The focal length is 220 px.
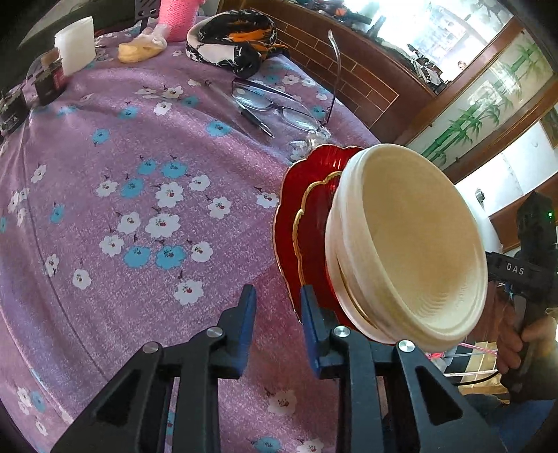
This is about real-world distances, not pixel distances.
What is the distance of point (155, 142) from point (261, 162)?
0.113 metres

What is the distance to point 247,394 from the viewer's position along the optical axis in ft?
0.409

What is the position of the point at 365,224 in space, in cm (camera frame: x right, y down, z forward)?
(4.2, -0.5, 9.6)

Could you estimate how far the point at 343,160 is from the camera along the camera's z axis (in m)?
0.176

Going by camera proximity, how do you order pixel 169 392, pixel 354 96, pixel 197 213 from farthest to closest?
pixel 354 96, pixel 197 213, pixel 169 392

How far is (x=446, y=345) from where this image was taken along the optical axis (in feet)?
0.282

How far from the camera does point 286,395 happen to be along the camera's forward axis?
132 mm

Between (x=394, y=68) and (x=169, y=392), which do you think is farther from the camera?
(x=394, y=68)

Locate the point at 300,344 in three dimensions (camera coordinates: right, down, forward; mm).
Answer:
(18, 88, 154)

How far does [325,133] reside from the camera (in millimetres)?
246

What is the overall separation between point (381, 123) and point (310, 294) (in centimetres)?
90.2

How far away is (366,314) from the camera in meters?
0.096

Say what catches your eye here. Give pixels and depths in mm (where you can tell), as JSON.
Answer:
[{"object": "purple flowered cloth", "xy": [139, 174], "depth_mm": 161}, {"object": "spectacles", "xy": [275, 104], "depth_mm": 255}, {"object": "white cup", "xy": [75, 45]}, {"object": "pen", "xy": [254, 120], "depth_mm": 222}]

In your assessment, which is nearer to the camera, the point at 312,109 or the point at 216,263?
the point at 216,263

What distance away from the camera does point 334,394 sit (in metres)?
0.143

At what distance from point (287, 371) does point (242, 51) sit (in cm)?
38.2

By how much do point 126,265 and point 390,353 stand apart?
175 mm

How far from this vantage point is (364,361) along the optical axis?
0.060m
